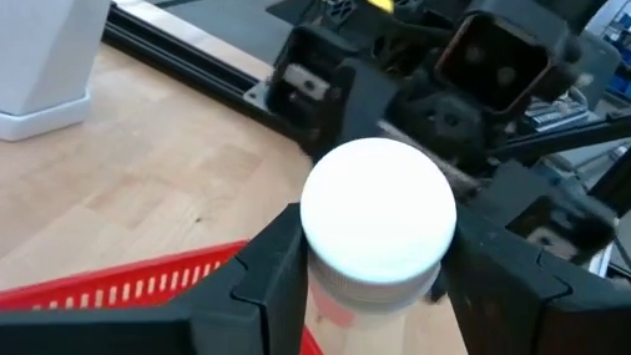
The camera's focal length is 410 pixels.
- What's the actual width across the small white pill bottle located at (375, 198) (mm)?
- It measures about 33 millimeters.
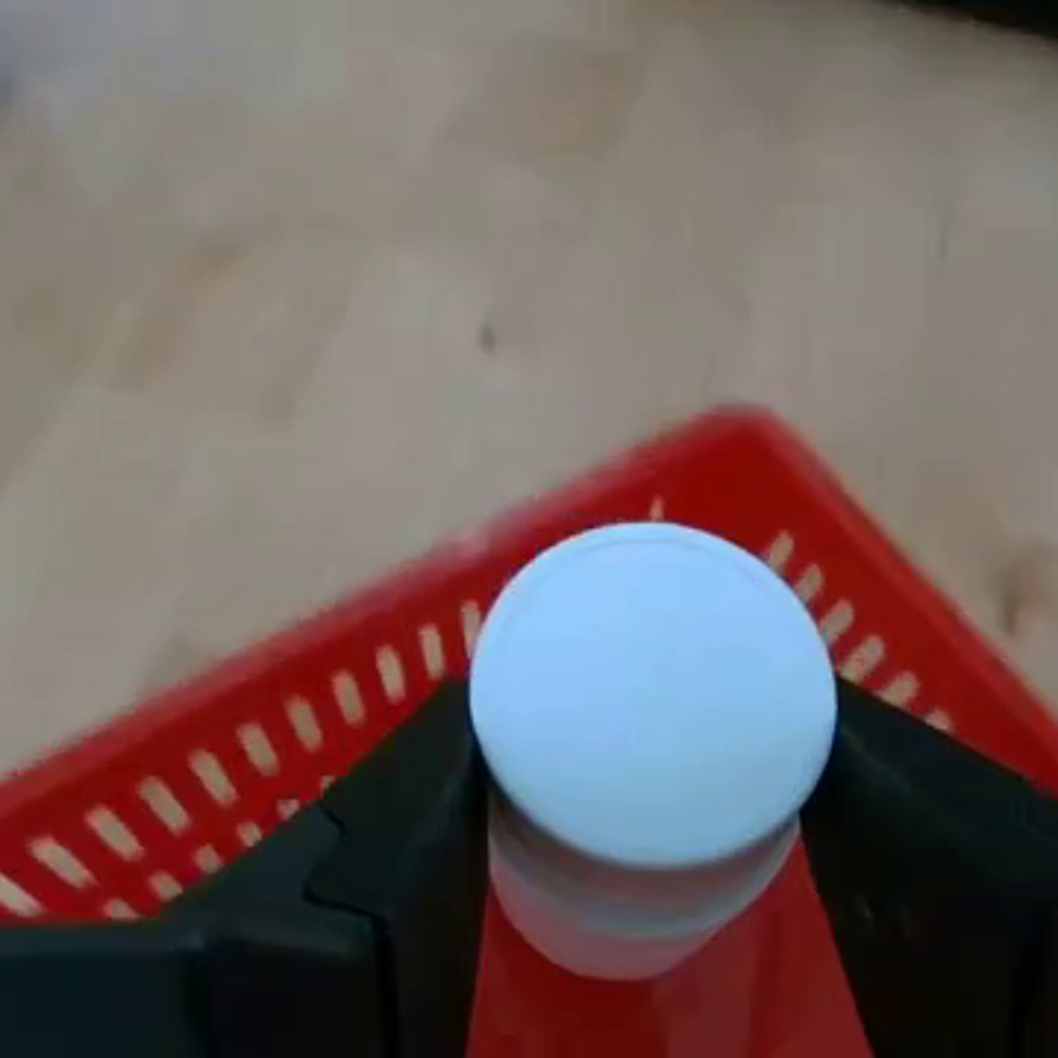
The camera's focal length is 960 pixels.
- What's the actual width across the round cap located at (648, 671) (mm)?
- It measures about 34 millimeters.
